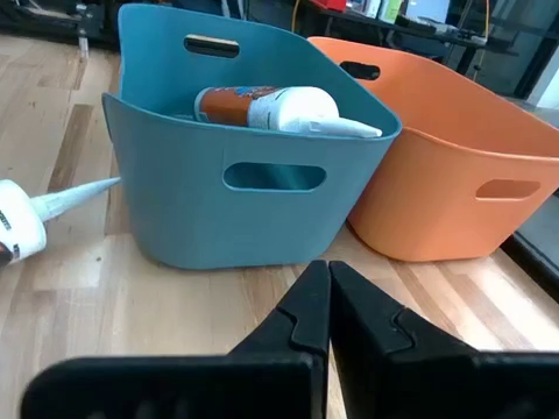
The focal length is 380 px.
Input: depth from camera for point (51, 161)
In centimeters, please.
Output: 34.5 centimeters from the camera.
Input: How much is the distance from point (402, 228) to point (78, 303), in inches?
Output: That's roughly 9.0 inches.
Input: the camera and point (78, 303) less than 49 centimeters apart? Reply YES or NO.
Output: YES
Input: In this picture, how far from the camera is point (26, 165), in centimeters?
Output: Estimated at 33.2 centimeters.
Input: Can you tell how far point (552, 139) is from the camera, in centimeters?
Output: Depth: 33.4 centimeters.
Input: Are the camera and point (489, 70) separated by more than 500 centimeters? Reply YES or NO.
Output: NO
